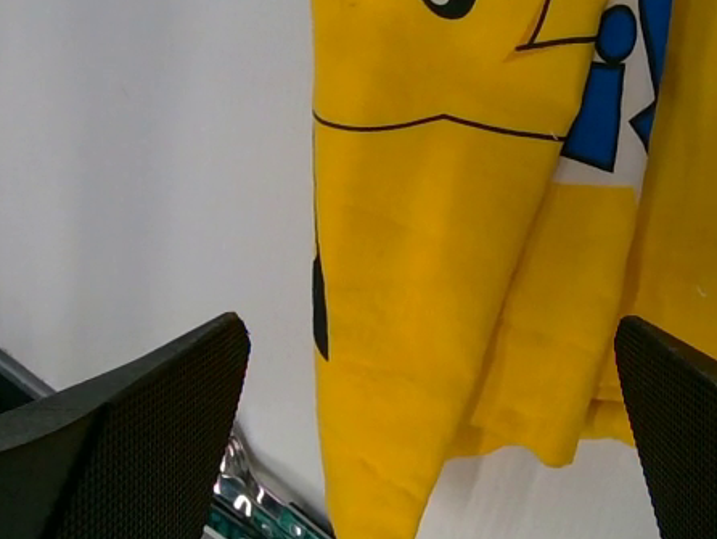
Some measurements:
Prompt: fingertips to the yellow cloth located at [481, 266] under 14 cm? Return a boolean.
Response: true

